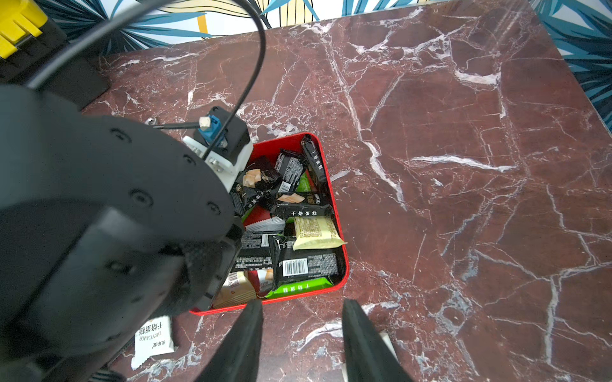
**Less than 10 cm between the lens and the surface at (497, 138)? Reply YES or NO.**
NO

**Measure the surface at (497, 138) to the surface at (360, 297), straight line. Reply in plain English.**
29 cm or so.

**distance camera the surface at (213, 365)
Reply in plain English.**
That's 6 cm.

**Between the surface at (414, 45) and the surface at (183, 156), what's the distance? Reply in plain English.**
About 46 cm, straight-line.

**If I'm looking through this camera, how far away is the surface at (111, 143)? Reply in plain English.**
Somewhere near 7 cm.

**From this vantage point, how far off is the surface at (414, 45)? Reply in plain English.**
It's 39 cm away.

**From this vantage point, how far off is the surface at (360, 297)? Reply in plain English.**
I'd say 26 cm.

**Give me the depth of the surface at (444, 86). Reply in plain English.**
35 cm or so.

